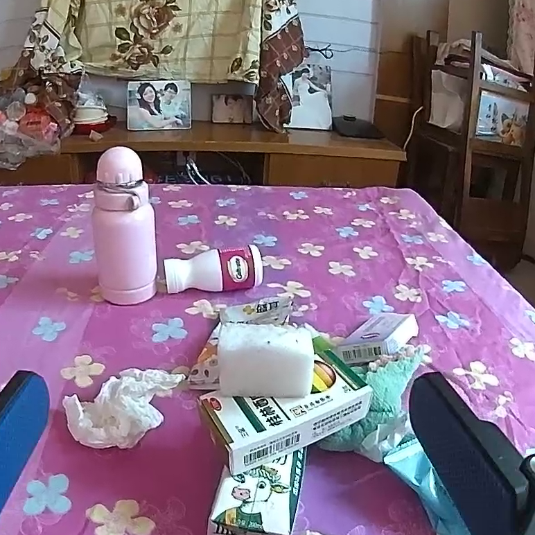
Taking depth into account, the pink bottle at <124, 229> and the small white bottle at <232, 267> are 0.128 m apart.
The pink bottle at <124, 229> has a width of 0.066 m.
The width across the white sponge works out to 0.057 m.
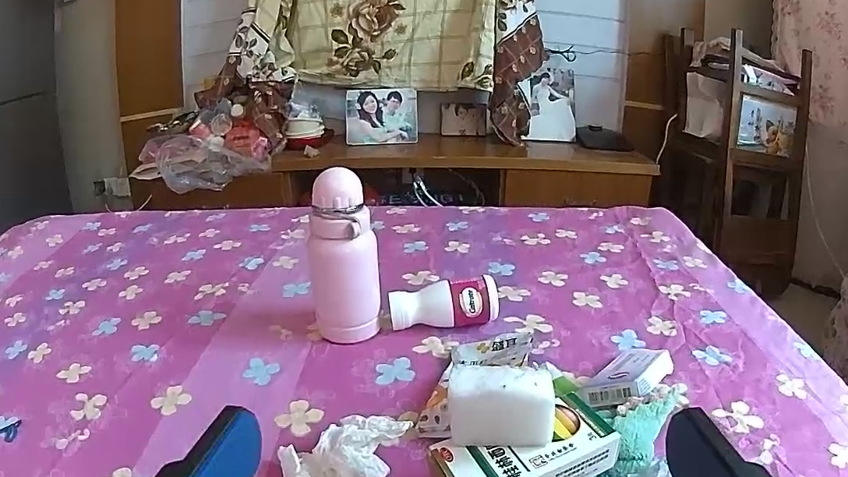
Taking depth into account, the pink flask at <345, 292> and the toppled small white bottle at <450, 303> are 0.105 m apart.
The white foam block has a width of 0.058 m.
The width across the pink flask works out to 0.066 m.
